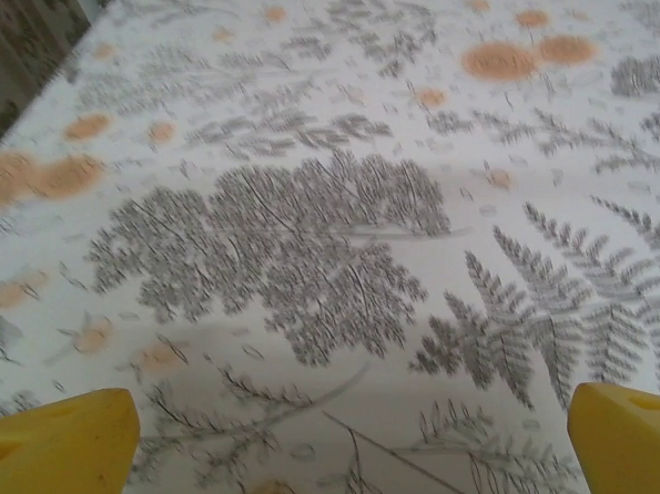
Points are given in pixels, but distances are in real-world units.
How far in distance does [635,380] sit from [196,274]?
0.163 metres

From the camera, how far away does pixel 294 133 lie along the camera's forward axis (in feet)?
0.739

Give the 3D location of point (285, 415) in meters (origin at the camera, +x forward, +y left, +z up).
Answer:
(0.142, 0.014, -0.056)

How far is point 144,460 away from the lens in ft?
0.453

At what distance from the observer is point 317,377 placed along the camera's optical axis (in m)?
0.149

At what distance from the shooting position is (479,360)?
0.480 ft

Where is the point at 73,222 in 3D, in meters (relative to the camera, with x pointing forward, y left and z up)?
(0.203, 0.119, 0.012)

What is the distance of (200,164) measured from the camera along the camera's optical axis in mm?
218

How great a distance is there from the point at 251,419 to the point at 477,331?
84 millimetres

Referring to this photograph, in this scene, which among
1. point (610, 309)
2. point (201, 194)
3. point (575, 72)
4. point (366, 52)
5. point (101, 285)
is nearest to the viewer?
point (610, 309)

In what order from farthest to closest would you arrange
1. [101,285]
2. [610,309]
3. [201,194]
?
[201,194] → [101,285] → [610,309]

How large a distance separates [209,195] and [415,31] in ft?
0.570

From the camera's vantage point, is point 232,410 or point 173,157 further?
point 173,157

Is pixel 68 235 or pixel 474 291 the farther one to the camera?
pixel 68 235

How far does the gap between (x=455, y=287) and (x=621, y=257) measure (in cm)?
6.7

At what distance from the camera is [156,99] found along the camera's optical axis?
25.5 centimetres

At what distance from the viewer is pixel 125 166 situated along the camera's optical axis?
222mm

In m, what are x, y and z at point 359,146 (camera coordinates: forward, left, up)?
(0.214, -0.015, 0.050)

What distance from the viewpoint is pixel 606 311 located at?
0.498ft

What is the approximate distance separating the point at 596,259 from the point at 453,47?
0.161m

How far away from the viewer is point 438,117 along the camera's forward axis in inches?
8.75

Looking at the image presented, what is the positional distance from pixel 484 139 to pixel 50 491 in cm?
20.7

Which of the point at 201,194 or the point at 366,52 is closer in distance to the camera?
the point at 201,194
